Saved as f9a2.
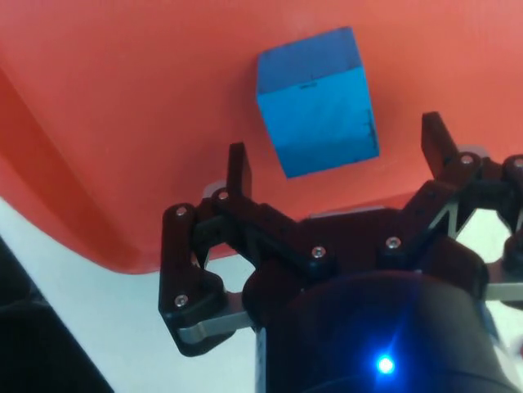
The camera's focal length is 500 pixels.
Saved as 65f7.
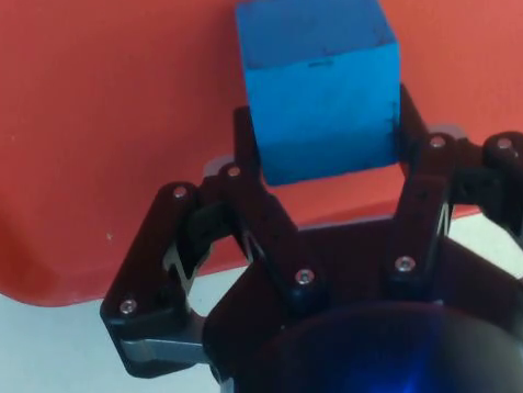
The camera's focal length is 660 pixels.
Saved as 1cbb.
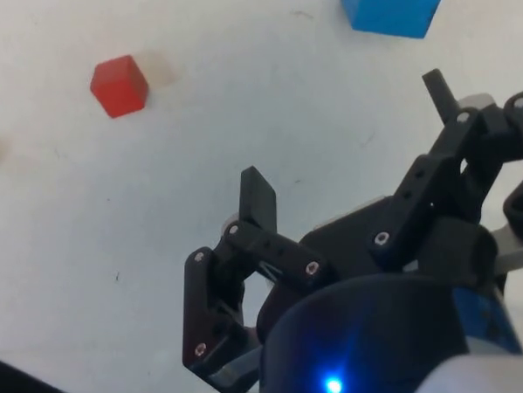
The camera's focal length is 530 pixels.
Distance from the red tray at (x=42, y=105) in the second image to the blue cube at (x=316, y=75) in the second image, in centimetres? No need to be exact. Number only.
15
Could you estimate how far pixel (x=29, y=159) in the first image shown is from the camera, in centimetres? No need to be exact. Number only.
30
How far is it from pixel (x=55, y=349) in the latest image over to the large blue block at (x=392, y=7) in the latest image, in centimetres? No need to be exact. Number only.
56
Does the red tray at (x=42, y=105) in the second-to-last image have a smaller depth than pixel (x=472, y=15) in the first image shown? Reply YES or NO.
NO
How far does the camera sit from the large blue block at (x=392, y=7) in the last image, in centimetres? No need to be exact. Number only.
32
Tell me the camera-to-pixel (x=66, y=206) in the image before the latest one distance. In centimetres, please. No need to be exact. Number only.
33
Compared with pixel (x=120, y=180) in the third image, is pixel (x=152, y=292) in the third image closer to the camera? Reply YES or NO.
NO
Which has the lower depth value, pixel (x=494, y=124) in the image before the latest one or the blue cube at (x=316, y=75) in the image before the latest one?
blue cube at (x=316, y=75) in the image before the latest one
